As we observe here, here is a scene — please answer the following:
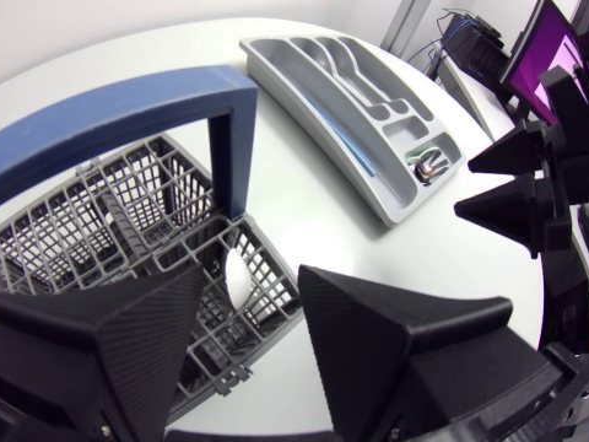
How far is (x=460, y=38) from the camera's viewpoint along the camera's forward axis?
0.826 metres

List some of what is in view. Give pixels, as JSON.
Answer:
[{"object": "cutlery basket", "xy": [91, 233]}]

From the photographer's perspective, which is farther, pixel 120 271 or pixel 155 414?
pixel 120 271

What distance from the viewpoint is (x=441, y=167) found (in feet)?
1.445

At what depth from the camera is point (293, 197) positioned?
321 mm

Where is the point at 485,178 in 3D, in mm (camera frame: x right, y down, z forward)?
(422, -80, 499)

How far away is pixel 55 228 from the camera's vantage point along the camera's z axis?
0.118m

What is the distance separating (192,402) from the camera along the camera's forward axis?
0.101 meters

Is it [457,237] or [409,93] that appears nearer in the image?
[457,237]

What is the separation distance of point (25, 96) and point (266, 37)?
44.0cm

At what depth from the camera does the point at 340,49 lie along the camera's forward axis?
0.472 meters

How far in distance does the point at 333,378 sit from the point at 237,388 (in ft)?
0.569

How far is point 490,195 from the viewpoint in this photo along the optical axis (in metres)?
0.168

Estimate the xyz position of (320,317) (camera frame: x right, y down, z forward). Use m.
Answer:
(0.009, 0.032, 0.088)

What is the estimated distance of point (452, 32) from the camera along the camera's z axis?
0.854 metres

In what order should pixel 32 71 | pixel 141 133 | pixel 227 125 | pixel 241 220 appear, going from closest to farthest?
1. pixel 141 133
2. pixel 227 125
3. pixel 241 220
4. pixel 32 71

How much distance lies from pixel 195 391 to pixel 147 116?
0.385 feet

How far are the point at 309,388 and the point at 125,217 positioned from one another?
0.214m
